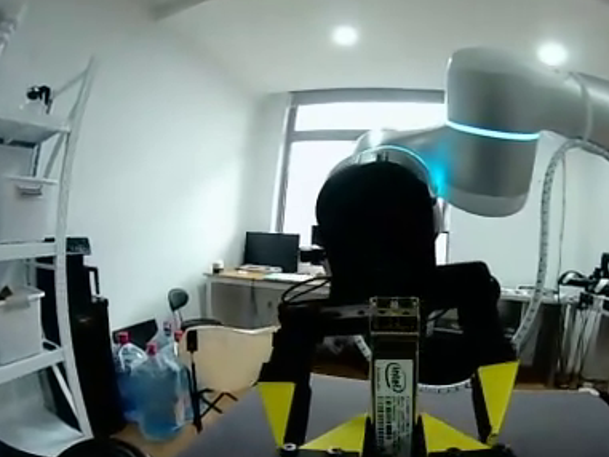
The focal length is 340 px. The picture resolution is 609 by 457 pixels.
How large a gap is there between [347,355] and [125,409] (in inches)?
81.33

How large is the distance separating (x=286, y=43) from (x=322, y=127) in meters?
1.132

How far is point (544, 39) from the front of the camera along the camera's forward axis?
1588mm

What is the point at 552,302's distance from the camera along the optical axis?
1.960m

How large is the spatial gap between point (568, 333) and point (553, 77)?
2617 mm

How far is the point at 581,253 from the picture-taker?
2.172 meters

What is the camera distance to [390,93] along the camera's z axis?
307.8cm

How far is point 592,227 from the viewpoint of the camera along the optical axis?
7.049 feet

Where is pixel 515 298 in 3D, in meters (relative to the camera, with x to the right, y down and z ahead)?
(1.489, 0.464, 2.013)

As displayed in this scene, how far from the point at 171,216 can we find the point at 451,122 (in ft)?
8.279

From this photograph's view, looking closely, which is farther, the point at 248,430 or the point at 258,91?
the point at 258,91

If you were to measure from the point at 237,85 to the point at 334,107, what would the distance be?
1036 mm

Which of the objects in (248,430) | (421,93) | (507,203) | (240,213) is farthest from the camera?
(240,213)

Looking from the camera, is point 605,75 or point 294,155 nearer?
point 605,75

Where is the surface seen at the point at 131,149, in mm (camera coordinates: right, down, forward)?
(-1223, -584, 2088)

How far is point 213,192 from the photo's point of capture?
9.781 feet

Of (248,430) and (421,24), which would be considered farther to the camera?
(421,24)

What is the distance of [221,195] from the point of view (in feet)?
10.134

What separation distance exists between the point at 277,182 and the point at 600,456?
3.417m

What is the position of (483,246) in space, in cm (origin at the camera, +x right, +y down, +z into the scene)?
(151.8, 12.4, 258.6)

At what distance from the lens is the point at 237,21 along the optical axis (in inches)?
84.14

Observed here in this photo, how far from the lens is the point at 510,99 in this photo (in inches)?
9.44

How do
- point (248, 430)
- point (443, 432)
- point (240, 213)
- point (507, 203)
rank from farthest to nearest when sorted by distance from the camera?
point (240, 213) > point (248, 430) > point (507, 203) > point (443, 432)
